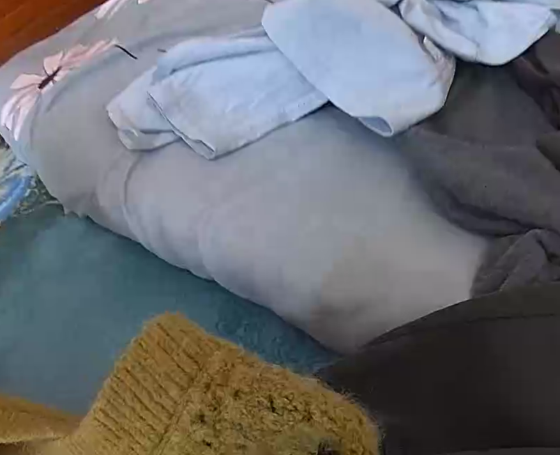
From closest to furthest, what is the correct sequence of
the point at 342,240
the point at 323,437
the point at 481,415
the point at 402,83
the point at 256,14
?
the point at 323,437 → the point at 481,415 → the point at 342,240 → the point at 402,83 → the point at 256,14

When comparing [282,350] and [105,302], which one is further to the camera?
[105,302]

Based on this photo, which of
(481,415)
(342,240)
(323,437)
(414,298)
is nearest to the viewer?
(323,437)

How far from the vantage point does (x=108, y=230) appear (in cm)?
32.7

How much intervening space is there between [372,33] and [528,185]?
14.2 centimetres

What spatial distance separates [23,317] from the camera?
29.1 cm

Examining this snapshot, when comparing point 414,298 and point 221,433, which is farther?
point 414,298

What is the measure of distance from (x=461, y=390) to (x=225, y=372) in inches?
3.70

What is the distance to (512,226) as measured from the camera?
0.188m

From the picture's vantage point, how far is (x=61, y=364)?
0.842 feet

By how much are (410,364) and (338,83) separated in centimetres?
18.8

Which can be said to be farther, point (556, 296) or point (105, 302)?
point (105, 302)

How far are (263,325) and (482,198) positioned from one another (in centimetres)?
14.2

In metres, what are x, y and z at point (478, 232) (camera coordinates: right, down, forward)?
(0.101, -0.001, 0.205)

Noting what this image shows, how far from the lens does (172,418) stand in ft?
0.406

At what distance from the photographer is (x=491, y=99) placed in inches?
10.97

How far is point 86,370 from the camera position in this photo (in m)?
0.250

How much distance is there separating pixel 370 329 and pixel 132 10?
0.542m

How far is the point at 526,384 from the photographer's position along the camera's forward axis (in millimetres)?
140

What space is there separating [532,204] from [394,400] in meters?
0.116

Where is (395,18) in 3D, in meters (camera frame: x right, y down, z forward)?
(0.069, -0.147, 0.260)

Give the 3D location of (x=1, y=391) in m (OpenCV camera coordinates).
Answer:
(-0.213, 0.101, 0.251)

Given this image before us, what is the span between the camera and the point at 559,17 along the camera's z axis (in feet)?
0.982
